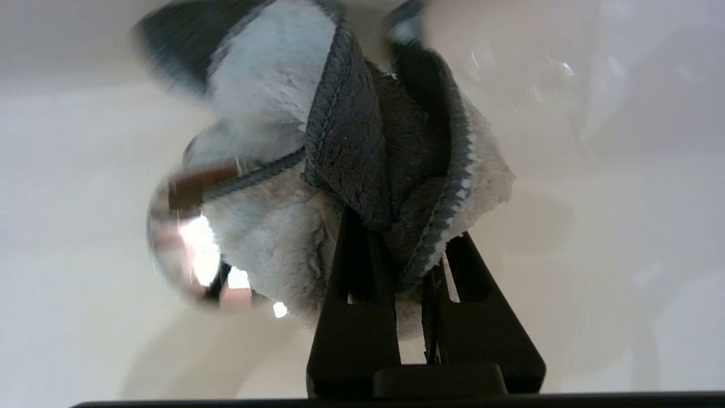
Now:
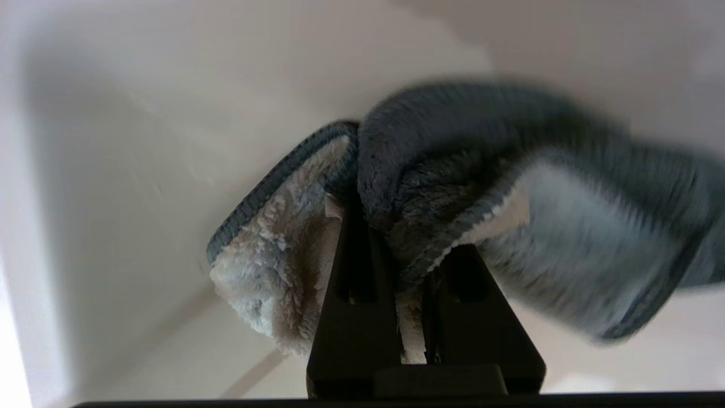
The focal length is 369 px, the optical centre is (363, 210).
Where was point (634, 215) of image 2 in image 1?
out of view
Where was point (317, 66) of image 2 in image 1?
out of view
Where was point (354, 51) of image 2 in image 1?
out of view
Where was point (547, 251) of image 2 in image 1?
out of view
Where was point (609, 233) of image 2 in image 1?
out of view
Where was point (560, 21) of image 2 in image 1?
out of view
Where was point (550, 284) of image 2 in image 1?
out of view
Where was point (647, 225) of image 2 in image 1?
out of view
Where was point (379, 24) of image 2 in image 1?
out of view
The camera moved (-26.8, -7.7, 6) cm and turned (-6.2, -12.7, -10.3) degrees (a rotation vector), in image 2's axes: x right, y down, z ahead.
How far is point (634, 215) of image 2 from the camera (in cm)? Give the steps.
In image 1: out of view, so can't triangulate
Estimated depth: about 13.9 cm
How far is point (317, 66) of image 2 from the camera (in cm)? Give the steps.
In image 1: out of view, so can't triangulate
Estimated depth: about 13.9 cm
